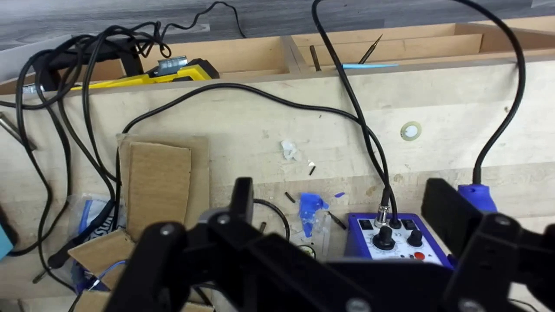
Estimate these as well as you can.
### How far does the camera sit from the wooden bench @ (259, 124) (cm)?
39.5

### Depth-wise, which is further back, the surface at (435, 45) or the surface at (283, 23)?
surface at (283, 23)

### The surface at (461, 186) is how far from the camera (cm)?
38.1

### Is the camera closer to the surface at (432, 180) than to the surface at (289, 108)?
Yep

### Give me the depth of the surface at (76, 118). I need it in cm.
38.5

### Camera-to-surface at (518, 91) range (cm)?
36.2

